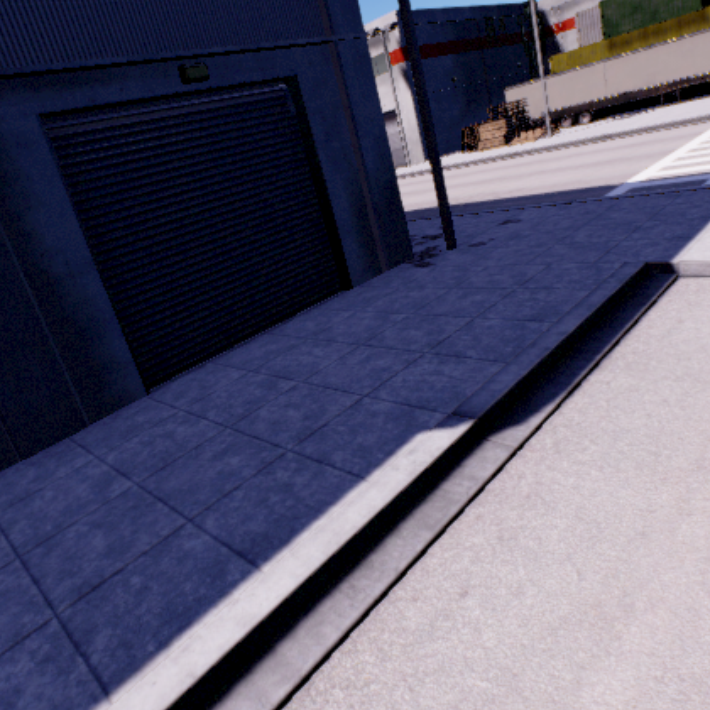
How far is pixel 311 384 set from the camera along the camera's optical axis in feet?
24.3

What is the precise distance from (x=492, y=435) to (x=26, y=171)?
23.0ft

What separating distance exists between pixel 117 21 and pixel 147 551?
25.0 feet

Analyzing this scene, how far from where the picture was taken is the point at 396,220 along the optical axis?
12261 mm

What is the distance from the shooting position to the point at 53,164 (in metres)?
7.39

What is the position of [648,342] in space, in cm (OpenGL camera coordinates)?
(357, 18, -678)

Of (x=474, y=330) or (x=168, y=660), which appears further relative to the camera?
(x=474, y=330)

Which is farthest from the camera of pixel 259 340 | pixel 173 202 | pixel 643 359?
pixel 259 340

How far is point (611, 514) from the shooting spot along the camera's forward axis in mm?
4375

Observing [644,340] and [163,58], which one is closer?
[644,340]

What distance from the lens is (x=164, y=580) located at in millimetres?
4473

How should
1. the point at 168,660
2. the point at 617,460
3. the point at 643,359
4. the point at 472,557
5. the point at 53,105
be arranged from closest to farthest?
the point at 168,660
the point at 472,557
the point at 617,460
the point at 643,359
the point at 53,105

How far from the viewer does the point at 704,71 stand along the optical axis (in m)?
33.7

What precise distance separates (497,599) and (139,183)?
26.1 feet

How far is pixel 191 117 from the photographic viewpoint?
29.9 ft

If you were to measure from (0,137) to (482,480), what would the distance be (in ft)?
24.3

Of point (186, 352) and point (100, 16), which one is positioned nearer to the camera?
point (100, 16)

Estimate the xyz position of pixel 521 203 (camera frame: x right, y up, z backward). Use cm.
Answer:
(526, 485, -1715)

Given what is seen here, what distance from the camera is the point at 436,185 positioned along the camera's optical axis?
476 inches

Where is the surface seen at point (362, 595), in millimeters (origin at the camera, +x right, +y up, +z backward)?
(46, -1759, -4116)

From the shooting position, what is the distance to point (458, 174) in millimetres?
29542

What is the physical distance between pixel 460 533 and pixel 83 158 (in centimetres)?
754

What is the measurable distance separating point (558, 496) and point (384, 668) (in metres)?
2.03
